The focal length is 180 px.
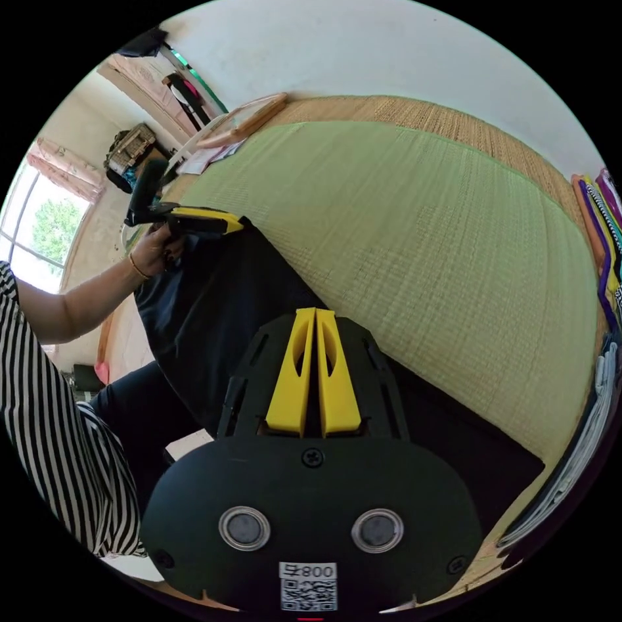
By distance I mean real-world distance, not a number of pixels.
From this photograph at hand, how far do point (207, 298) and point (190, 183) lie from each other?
687 millimetres

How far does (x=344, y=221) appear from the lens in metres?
0.294

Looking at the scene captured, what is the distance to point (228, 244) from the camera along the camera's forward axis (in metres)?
0.327

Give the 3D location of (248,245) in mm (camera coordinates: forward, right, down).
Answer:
(313, -112, -119)

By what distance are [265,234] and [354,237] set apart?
177 millimetres

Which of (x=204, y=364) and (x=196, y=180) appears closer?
(x=204, y=364)

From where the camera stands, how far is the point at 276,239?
0.334m

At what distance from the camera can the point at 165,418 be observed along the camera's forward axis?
30.7cm

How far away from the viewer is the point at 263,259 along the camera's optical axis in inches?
11.63

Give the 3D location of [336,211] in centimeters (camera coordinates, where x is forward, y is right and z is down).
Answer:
(30.5, 4.5, -17.9)

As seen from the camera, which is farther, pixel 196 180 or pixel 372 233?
pixel 196 180

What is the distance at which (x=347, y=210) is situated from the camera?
0.297 metres

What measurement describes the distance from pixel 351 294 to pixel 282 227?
194mm

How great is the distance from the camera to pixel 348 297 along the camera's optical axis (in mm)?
260

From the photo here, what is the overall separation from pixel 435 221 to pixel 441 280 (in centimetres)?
10.5

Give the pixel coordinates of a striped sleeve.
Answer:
(35, 402)

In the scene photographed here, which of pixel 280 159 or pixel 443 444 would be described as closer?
pixel 443 444

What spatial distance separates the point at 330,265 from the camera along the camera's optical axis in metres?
0.282
